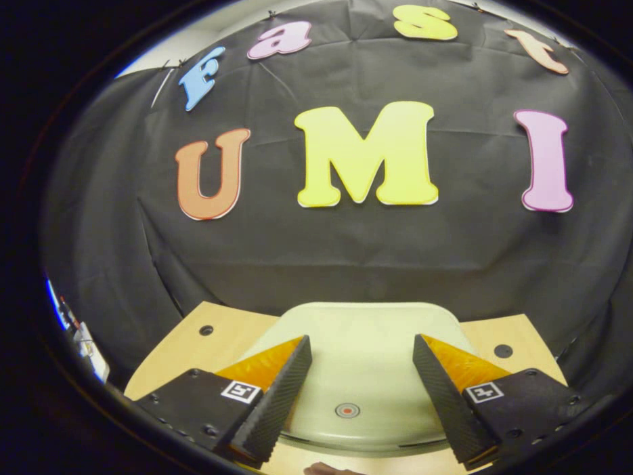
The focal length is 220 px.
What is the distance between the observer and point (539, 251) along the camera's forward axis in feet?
1.068

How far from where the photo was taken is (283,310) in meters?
0.672

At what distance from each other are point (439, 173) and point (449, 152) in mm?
67

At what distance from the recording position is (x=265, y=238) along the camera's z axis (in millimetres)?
606

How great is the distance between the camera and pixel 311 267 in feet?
1.958

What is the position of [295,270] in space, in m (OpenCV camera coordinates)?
(-0.062, 0.106, 0.612)

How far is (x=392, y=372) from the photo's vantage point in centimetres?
13.1

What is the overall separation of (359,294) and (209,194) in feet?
1.878

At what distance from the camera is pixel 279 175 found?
1.810 feet

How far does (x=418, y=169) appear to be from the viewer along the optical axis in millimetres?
432

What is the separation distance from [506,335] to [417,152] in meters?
0.616

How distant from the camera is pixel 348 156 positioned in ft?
1.586

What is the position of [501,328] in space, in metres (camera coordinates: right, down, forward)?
(0.510, 0.299, 0.390)

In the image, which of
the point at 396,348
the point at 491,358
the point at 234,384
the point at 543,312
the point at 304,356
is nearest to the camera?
the point at 234,384

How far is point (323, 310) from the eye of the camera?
24.2 centimetres

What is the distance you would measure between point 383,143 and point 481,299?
0.546 m

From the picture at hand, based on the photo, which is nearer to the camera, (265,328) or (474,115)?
(474,115)

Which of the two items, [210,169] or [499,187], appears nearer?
[499,187]

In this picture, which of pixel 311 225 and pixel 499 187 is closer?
pixel 499 187

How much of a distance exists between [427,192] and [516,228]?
25.1 cm

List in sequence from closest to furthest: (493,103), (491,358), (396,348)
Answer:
(396,348), (493,103), (491,358)

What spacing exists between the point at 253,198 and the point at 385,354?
544mm

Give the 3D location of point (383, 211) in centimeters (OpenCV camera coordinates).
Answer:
(15.9, -7.3, 49.6)
